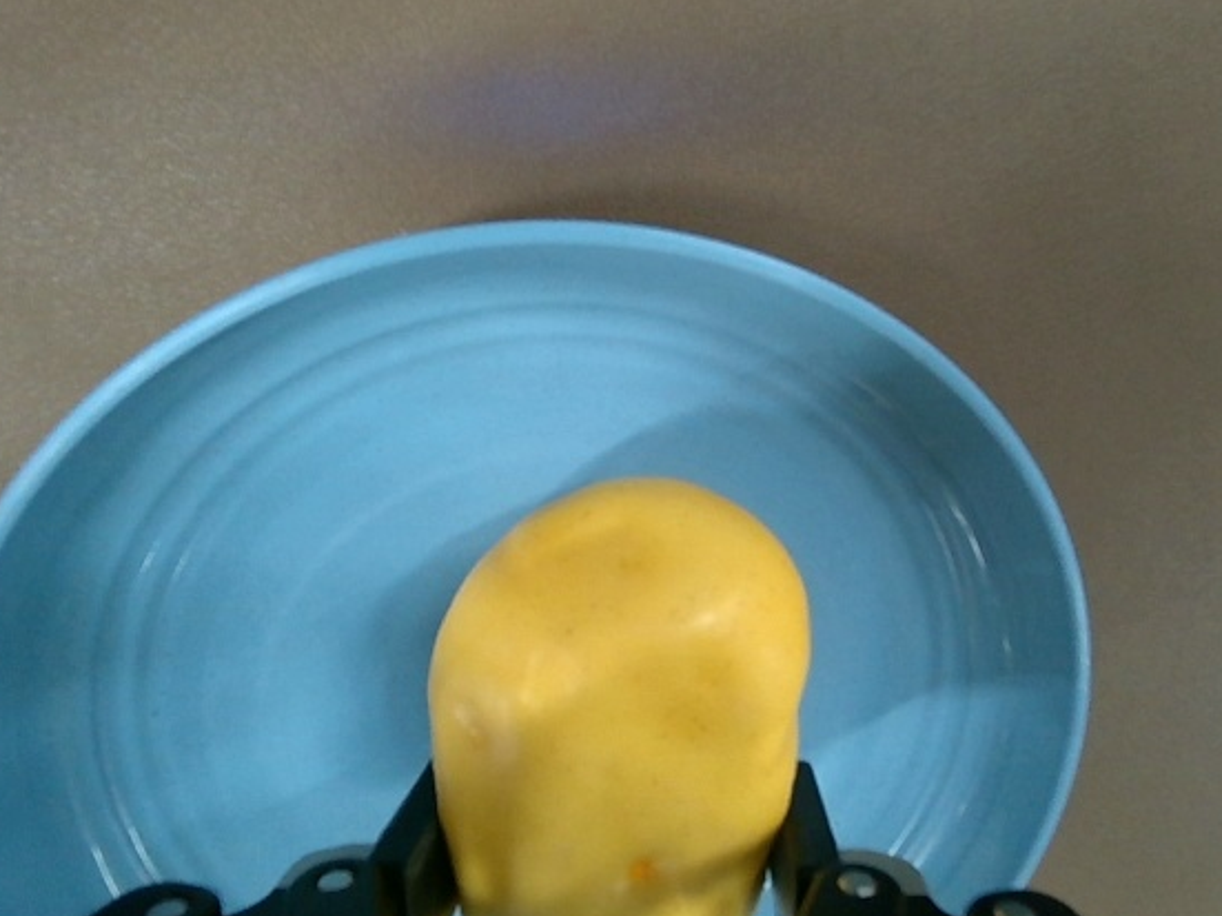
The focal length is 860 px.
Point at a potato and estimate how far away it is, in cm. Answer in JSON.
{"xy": [619, 666], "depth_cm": 11.8}
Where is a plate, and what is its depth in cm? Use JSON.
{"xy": [216, 575], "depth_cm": 14.7}
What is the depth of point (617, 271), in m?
0.134
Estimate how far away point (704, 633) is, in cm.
12.0
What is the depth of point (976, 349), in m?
0.163
